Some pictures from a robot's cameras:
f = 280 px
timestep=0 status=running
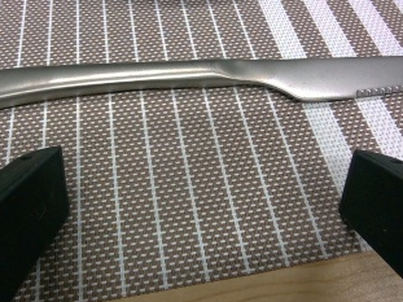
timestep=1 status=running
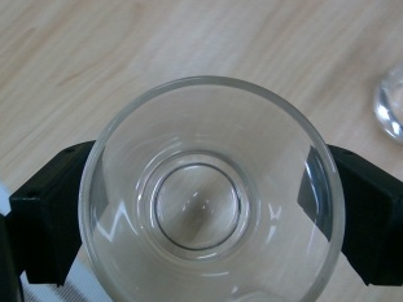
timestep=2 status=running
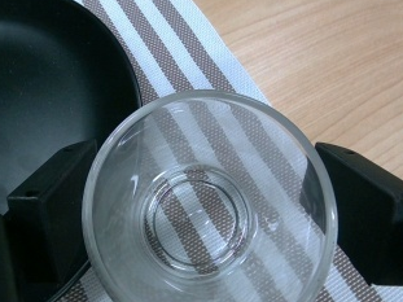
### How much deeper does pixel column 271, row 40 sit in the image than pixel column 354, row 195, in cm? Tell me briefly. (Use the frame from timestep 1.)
14.9 centimetres farther.

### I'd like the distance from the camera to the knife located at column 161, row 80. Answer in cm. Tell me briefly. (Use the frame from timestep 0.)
Roughly 11.2 centimetres.

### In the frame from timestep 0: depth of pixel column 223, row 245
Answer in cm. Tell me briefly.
Approximately 9.2 centimetres.

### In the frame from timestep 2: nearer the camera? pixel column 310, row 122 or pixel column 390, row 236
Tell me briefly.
Closer: pixel column 390, row 236

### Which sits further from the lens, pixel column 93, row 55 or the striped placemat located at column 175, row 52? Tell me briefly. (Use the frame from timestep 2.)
The striped placemat located at column 175, row 52 is further.

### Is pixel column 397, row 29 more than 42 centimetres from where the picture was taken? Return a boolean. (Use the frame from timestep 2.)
false

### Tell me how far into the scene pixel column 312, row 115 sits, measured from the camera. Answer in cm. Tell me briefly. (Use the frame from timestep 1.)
Close to 21.6 centimetres.

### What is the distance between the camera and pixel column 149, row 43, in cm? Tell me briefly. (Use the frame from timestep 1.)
Estimated at 22.9 centimetres.

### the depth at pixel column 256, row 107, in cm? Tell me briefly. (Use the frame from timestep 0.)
Close to 11.5 centimetres.

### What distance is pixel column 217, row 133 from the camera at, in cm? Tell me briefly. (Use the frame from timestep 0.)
It's roughly 10.9 centimetres from the lens.

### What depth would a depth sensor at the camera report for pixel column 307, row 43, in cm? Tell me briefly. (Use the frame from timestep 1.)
23.1 centimetres, roughly.

